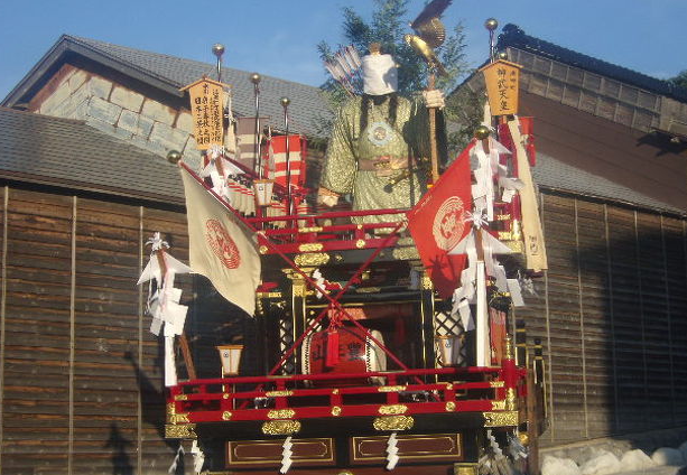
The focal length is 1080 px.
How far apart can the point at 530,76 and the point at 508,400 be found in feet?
65.1

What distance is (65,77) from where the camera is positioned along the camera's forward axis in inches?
950

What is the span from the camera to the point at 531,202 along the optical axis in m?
13.0

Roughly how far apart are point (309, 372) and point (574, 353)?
13.7 meters

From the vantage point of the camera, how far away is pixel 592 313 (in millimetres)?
25453

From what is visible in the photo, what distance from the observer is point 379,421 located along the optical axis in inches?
450

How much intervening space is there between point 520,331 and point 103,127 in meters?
11.2

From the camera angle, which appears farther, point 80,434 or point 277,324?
point 80,434

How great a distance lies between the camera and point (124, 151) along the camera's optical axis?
21.0 metres

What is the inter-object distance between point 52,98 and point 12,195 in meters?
7.97

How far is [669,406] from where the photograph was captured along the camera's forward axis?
1059 inches

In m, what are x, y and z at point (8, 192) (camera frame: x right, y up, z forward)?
(-5.28, 0.72, 17.10)

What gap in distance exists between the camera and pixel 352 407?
1152 cm

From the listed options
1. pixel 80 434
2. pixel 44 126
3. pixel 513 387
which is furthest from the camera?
pixel 44 126

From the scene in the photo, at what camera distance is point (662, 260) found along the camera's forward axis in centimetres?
2739

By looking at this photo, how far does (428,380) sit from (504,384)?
5.32 feet

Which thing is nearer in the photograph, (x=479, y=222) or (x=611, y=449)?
(x=479, y=222)

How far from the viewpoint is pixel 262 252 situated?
13.1 metres

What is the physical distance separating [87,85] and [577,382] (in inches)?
505

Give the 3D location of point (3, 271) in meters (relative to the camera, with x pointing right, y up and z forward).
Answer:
(-5.25, -0.53, 16.77)

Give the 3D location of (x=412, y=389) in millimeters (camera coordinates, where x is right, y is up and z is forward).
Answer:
(726, -1587, 11315)

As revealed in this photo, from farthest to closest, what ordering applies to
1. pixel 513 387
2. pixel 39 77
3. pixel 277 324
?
pixel 39 77 → pixel 277 324 → pixel 513 387
